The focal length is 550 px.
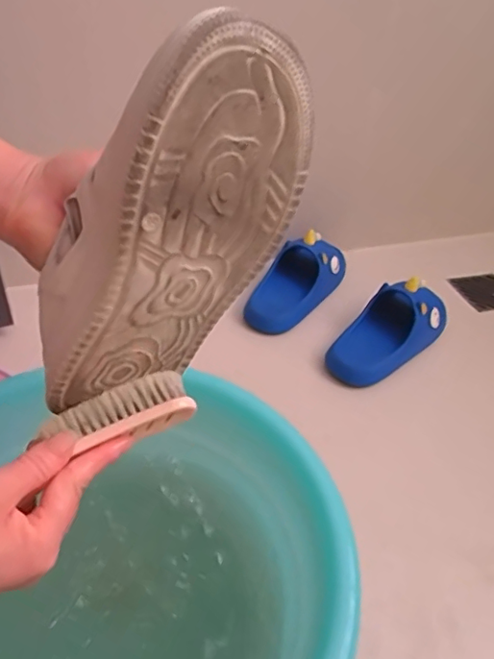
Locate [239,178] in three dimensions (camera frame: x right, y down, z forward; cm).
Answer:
(-0.4, -7.8, 28.3)

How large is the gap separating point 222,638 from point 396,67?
1.143 metres

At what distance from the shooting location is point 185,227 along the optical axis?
0.944 ft

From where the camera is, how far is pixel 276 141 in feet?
0.922

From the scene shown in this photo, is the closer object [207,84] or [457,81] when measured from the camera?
[207,84]

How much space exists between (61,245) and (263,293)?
517mm

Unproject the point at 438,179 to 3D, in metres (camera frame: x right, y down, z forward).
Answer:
(0.484, -0.381, 1.409)

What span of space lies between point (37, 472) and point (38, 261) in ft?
0.432

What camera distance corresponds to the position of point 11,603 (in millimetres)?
424

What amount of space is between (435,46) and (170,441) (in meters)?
1.011

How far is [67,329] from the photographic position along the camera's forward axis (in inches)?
12.89

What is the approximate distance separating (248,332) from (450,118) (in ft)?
2.721

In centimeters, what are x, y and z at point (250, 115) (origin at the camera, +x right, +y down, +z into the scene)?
(0.1, -10.4, 26.7)

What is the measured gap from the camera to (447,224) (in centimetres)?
148.2

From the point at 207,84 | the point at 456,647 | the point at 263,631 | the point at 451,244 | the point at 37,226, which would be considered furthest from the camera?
the point at 451,244

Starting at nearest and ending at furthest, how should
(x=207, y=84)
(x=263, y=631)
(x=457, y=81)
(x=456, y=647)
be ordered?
(x=207, y=84) → (x=263, y=631) → (x=456, y=647) → (x=457, y=81)

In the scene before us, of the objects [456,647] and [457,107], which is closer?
[456,647]

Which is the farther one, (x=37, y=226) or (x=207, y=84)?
(x=37, y=226)

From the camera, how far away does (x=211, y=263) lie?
1.034 feet

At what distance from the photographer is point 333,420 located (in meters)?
0.701

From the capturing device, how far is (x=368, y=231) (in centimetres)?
152.5

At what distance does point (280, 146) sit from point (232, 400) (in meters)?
0.268

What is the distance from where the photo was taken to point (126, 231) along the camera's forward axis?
10.82 inches
